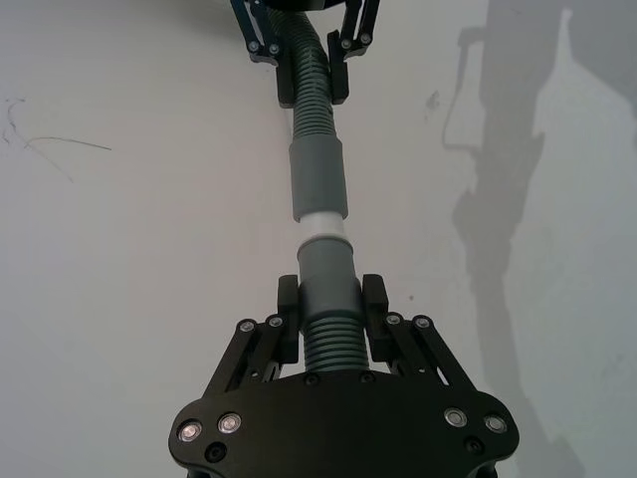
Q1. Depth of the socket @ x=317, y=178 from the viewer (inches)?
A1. 6.9

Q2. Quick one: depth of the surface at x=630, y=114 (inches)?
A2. 7.5

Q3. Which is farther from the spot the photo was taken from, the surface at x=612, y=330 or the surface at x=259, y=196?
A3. surface at x=259, y=196

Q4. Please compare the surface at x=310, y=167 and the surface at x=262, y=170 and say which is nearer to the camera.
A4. surface at x=310, y=167

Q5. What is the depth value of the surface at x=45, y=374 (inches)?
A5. 16.2

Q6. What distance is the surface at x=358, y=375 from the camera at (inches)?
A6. 4.4

